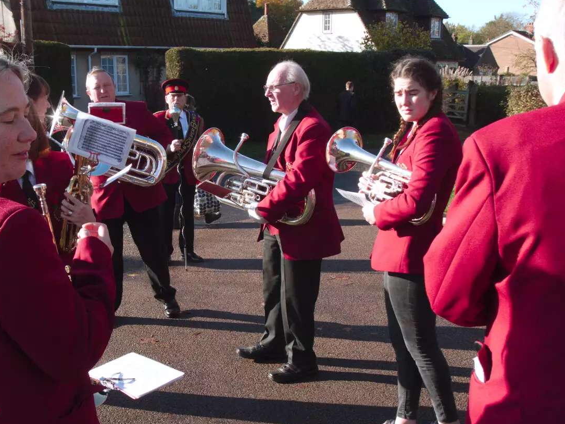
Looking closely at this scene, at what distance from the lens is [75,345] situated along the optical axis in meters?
1.52

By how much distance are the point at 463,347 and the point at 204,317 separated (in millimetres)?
2091

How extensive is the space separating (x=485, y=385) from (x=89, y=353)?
1.02 meters

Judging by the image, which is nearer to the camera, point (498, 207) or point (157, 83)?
point (498, 207)

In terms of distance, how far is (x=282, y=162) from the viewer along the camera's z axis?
4.16 m

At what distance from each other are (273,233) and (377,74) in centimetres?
1801

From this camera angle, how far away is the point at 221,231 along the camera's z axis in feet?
27.7

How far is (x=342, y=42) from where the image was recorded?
1331 inches

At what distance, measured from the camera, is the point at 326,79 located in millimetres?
20507

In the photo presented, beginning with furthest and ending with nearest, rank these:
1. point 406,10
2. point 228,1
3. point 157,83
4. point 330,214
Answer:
point 406,10, point 228,1, point 157,83, point 330,214

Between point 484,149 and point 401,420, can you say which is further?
point 401,420

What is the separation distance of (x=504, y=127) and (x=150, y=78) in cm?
2015

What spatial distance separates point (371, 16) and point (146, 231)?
3075cm

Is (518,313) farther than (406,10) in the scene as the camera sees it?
No

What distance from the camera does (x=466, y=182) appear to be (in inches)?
63.2

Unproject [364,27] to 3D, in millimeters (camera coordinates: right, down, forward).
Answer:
(4057, -9160, 32434)

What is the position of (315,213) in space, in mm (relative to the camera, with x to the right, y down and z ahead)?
(206, 13, 3992)

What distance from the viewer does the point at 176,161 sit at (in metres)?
6.08

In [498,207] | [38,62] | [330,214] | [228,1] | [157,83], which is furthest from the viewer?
[228,1]

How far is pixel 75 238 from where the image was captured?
2591 millimetres

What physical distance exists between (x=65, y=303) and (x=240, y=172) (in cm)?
297

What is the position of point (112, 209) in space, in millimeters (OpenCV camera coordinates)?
(-1296, -18, 4784)

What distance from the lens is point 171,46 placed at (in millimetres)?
22002
